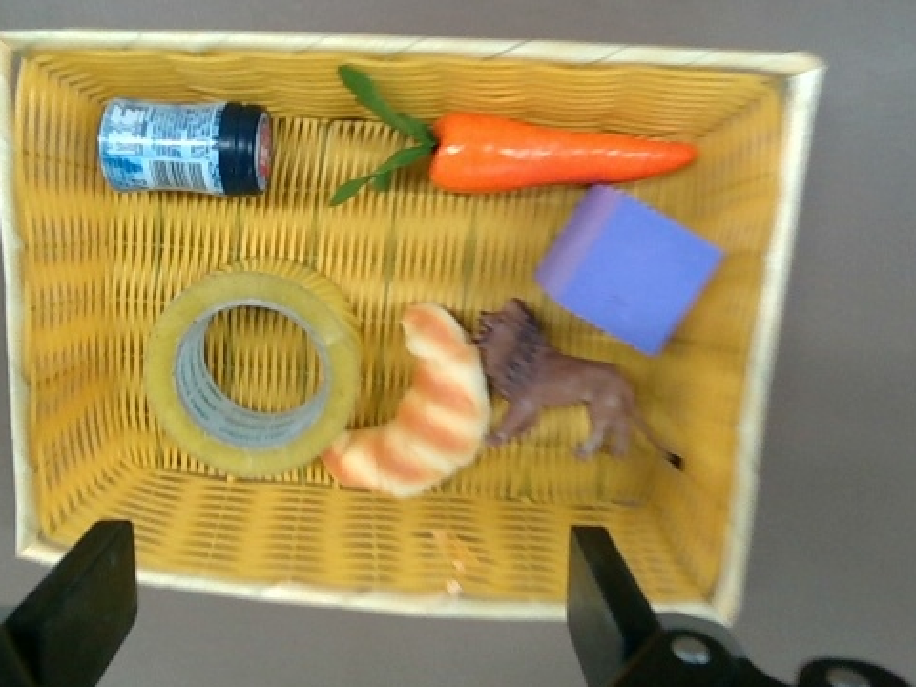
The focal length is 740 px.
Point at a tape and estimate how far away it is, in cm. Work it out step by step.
Pixel: (174, 384)
Edge pixels: (144, 373), (361, 373)
Size in pixels = 361 - 144 = 217 px
Physical size ~ 11.2 cm
Depth = focal length * physical size / size in pixels = 740 * 11.2 / 217 = 38.2 cm
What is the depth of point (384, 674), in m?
0.465
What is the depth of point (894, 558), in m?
0.442
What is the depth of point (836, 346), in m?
0.422
